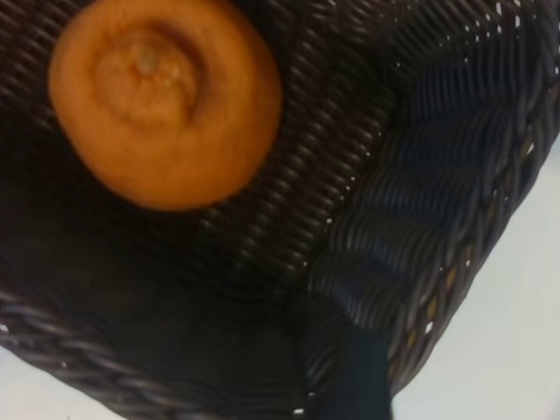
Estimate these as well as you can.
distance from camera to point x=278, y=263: 28.5 cm.
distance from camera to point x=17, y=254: 21.2 cm.
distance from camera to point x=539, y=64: 19.2 cm.
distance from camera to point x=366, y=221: 25.9 cm.
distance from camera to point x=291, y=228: 28.5 cm.
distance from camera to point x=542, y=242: 30.3 cm.
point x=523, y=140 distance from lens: 19.1 cm.
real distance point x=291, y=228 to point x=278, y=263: 1.8 cm.
